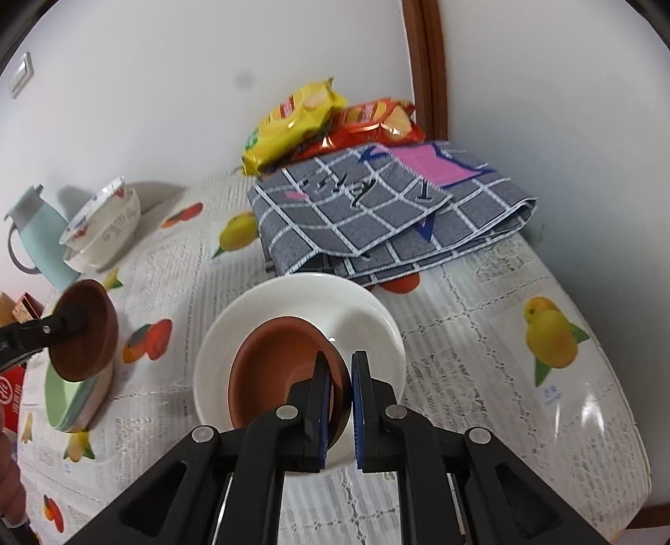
* **the smaller brown bowl located at <283, 369> z-depth:** 117 mm.
* **depth of the white plate located at <371, 316>:** 153 mm.
* **dist the white plate located at <371, 316> to the smaller brown bowl located at <283, 369>:** 61 mm.
* **distance from camera to the surface at <342, 505>:** 122 mm.
* **viewer distance to the surface at <243, 183>:** 423 mm.
* **the surface at <262, 336> ↔ the surface at <187, 311> distance:** 186 mm.
* **the surface at <187, 311> depth value:** 254 mm.
* **direct distance the surface at <342, 505>–the surface at <137, 233>:** 532 mm.
